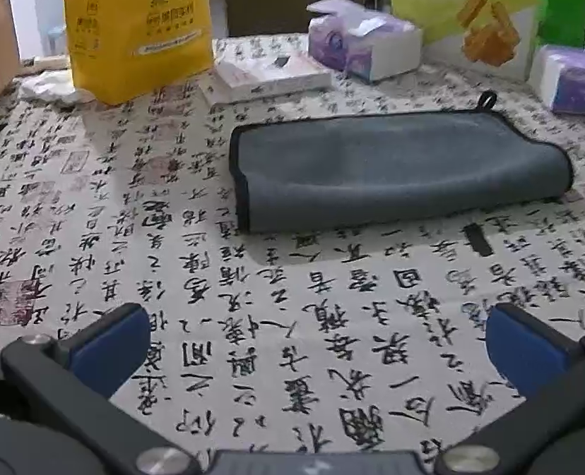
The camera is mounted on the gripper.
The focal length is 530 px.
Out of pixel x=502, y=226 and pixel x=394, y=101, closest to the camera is pixel x=502, y=226.
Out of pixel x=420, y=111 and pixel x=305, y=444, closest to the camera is pixel x=305, y=444.
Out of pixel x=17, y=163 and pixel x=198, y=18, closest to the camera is pixel x=17, y=163.
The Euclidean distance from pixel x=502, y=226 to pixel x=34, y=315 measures thirty-six centimetres.
